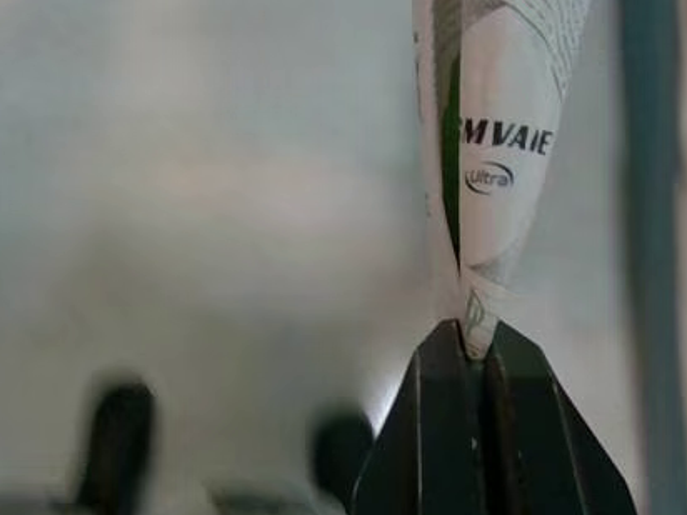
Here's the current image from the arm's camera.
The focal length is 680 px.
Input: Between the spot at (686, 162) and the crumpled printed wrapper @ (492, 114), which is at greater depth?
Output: Out of the spot at (686, 162) and the crumpled printed wrapper @ (492, 114), the one further from the camera is the spot at (686, 162).
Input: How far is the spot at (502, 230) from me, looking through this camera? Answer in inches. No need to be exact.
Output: The estimated depth of the spot at (502, 230) from the camera is 3 inches.
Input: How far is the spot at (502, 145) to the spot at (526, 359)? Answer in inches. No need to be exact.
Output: distance from the spot at (502, 145) to the spot at (526, 359) is roughly 1 inch
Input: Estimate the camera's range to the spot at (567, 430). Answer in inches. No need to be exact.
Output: The depth of the spot at (567, 430) is 3 inches.
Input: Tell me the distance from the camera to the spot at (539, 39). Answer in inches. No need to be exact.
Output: The depth of the spot at (539, 39) is 3 inches.
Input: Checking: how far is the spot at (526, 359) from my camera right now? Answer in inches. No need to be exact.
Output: The z-distance from the camera to the spot at (526, 359) is 3 inches.
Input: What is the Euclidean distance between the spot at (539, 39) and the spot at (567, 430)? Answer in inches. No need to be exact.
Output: Between the spot at (539, 39) and the spot at (567, 430), the distance is 2 inches.
